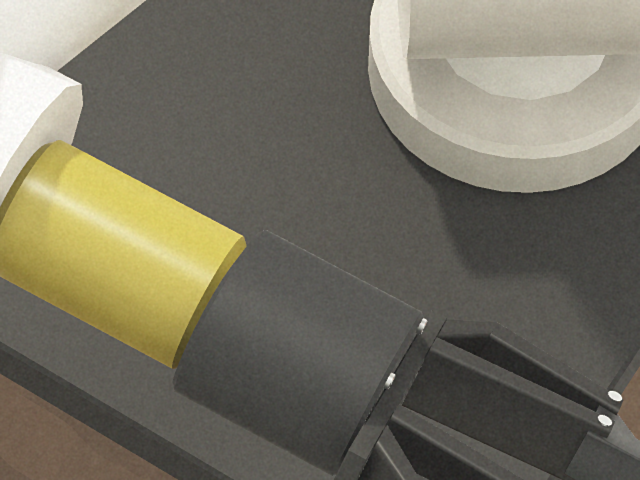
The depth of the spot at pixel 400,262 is 42 inches.
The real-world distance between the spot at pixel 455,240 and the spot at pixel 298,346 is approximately 15 inches.
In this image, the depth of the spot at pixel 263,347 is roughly 27 inches.
